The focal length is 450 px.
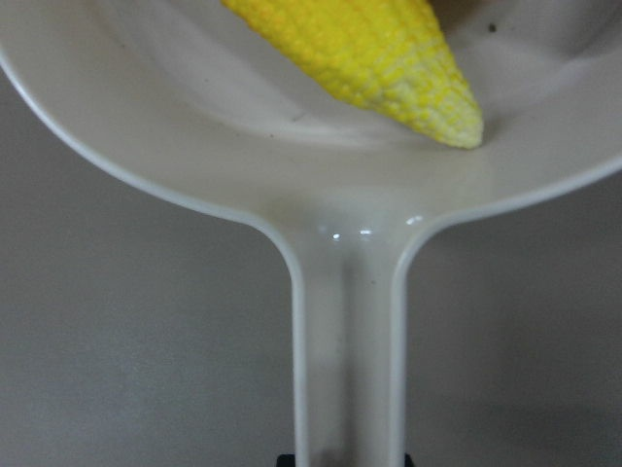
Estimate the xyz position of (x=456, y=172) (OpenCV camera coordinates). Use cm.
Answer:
(4.4, -1.9, 13.8)

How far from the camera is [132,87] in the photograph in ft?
0.547

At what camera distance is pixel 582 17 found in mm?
156

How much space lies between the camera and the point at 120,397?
287mm

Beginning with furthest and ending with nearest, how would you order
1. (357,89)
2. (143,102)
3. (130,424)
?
(130,424), (143,102), (357,89)

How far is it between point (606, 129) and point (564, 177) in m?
0.023

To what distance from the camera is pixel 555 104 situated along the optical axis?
0.147 meters

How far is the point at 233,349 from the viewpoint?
0.257m

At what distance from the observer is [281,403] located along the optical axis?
0.849ft

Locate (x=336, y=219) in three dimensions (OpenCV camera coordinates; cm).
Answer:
(0.8, -0.5, 14.5)

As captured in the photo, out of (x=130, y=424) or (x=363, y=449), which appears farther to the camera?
(x=130, y=424)

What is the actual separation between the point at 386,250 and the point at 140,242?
156 mm

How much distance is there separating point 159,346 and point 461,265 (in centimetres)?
17.8

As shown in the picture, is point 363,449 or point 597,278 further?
point 597,278

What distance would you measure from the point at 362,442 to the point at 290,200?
0.085 metres

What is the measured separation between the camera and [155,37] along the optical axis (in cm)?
18.0

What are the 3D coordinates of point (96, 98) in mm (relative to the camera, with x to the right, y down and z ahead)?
(-70, -45, 148)

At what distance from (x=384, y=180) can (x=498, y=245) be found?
0.278 feet

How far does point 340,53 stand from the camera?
0.132 meters

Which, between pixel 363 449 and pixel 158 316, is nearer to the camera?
pixel 363 449

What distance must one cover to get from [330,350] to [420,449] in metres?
0.141

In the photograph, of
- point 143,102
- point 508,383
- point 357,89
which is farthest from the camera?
point 508,383

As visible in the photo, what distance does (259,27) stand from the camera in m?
0.139
